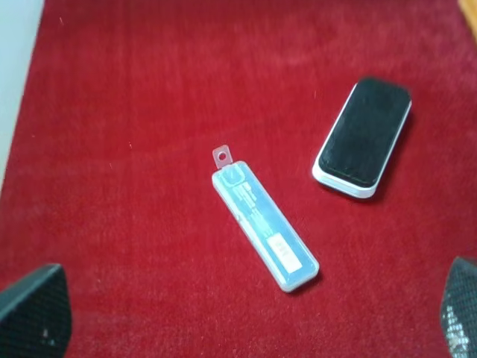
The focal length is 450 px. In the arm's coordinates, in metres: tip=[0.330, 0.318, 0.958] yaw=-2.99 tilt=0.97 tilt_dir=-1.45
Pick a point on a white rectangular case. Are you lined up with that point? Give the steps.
White rectangular case: pixel (264, 227)
Where the gripper would land if lowered straight down: below the image
Error right in the image ≈ 0.026 m
Error up in the image ≈ 0.133 m
Image right, in the arm's axes = (cos(yaw), sin(yaw)) = (cos(-2.99), sin(-2.99)) = (-0.989, -0.151)
Image up, in the arm's axes = (-sin(yaw), cos(yaw)) = (0.151, -0.989)
Move = error right × image right + error up × image up = 0.026 × (-0.989, -0.151) + 0.133 × (0.151, -0.989) = (-0.006, -0.135) m
Target = tip + move = (0.330, 0.318) + (-0.006, -0.135) = (0.324, 0.183) m
Length of the move = √((-0.006)² + (-0.135)²) = 0.135 m
Lined up (within 0.02 m)? 0.135 ≥ 0.02, so no
